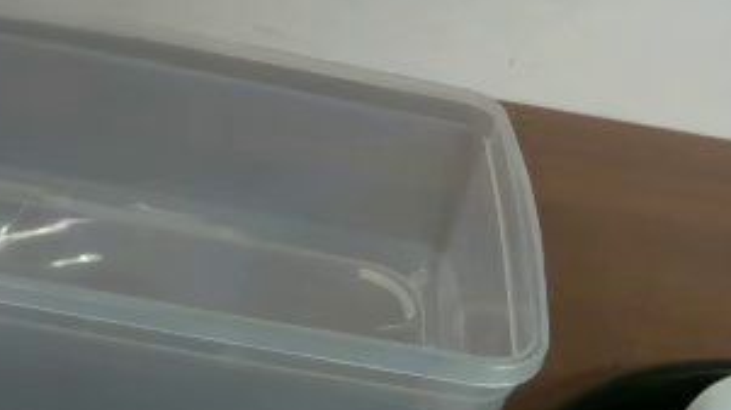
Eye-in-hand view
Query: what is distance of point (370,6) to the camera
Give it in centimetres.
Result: 59.1 cm
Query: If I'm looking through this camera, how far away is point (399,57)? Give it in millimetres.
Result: 612 mm
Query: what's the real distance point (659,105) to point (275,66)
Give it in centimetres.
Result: 39.3 cm
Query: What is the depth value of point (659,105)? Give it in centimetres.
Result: 63.4 cm
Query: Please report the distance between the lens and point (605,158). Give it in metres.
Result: 0.575 m
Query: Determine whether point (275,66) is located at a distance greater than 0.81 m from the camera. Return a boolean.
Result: false
